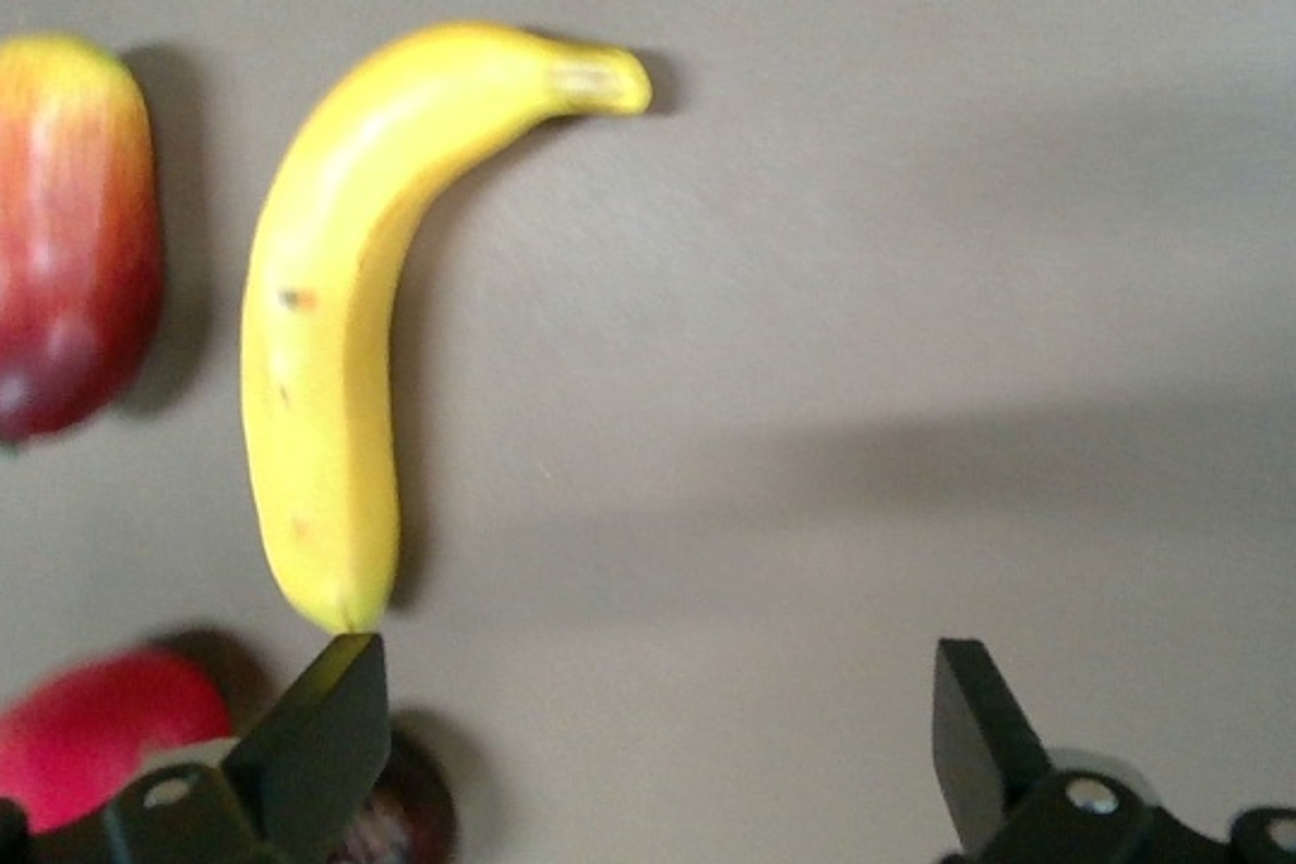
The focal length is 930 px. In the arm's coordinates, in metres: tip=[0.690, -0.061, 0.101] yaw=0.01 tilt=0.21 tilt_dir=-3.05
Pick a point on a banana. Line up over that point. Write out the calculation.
Banana: pixel (339, 327)
Where the gripper would land: (761, 512)
Offset right in the picture ≈ -0.109 m
Offset up in the picture ≈ 0.057 m
Picture right, in the arm's axes = (cos(yaw), sin(yaw)) = (cos(0.01), sin(0.01)) = (1.000, 0.010)
Picture up, in the arm's axes = (-sin(yaw), cos(yaw)) = (-0.010, 1.000)
Move = offset right × picture right + offset up × picture up = -0.109 × (1.000, 0.010) + 0.057 × (-0.010, 1.000) = (-0.110, 0.056) m
New position = tip + move = (0.690, -0.061) + (-0.110, 0.056) = (0.580, -0.005) m
Distance to move = √((-0.110)² + 0.056²) = 0.123 m
Lined up to begin with (within 0.02 m)? 0.123 ≥ 0.02, so no
